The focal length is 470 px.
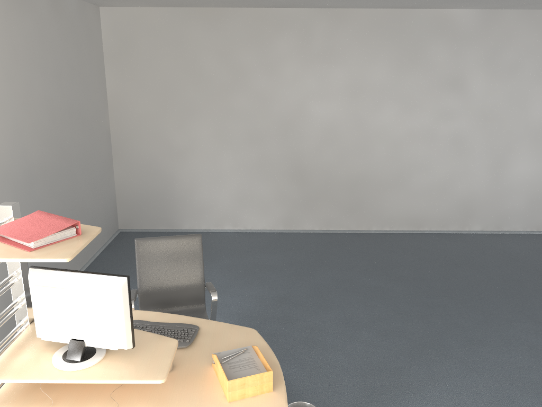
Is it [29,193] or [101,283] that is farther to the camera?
[29,193]

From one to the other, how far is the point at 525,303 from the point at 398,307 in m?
1.29

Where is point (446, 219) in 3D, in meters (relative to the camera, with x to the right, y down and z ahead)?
(2.52, 0.23, 6.71)

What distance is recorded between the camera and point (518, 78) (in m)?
6.18

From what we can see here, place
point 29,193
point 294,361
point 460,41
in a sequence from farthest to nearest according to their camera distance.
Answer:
point 460,41, point 29,193, point 294,361

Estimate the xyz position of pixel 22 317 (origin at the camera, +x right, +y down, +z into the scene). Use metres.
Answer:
(-1.35, 0.62, 2.55)

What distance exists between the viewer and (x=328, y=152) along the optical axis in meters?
6.45

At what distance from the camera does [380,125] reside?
6.34 m

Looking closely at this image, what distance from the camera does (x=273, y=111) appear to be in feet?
20.6

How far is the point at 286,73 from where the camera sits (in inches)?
242

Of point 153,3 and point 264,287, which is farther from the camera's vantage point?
point 153,3

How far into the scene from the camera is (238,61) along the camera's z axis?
6.12 metres

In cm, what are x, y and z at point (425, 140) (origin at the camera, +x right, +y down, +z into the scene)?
(210, -86, 640)

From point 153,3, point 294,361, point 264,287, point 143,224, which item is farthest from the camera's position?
point 143,224

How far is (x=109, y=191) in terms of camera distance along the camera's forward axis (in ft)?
20.8

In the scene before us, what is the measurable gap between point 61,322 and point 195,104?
4429 mm

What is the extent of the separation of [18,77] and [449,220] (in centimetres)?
558

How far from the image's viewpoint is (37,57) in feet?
14.3

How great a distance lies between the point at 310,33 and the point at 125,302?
4.81 m

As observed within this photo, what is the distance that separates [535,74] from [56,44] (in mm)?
5824

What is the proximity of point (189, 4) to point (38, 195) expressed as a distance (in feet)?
9.55

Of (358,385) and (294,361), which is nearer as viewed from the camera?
(358,385)

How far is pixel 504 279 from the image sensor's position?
207 inches
